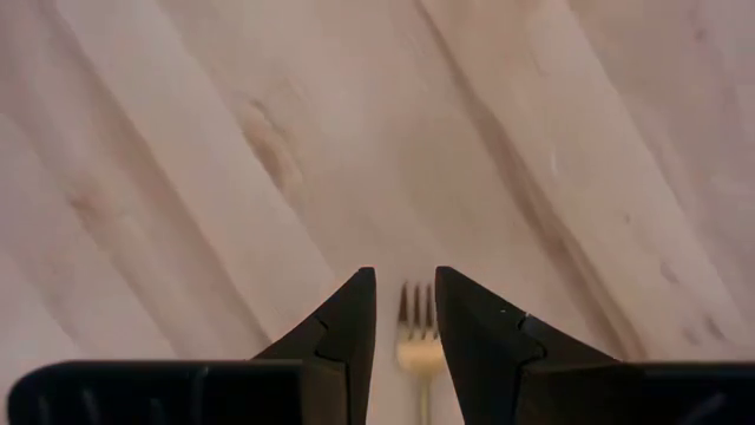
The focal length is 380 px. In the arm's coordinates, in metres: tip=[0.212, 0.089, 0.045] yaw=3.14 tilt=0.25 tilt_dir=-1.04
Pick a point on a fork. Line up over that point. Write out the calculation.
Fork: pixel (420, 358)
Spot straight below the gripper: (416, 238)
Offset right in the picture ≈ 0.002 m
Offset up in the picture ≈ -0.056 m
Picture right, in the arm's axes = (cos(yaw), sin(yaw)) = (cos(3.14), sin(3.14)) = (-1.000, 0.002)
Picture up, in the arm's axes = (-sin(yaw), cos(yaw)) = (-0.002, -1.000)
Move = offset right × picture right + offset up × picture up = 0.002 × (-1.000, 0.002) + (-0.056) × (-0.002, -1.000) = (-0.002, 0.056) m
Goal = tip + move = (0.212, 0.089) + (-0.002, 0.056) = (0.210, 0.145) m
Distance to move = √((-0.002)² + 0.056²) = 0.056 m
Lined up before moving (within 0.02 m)? 0.056 ≥ 0.02, so no
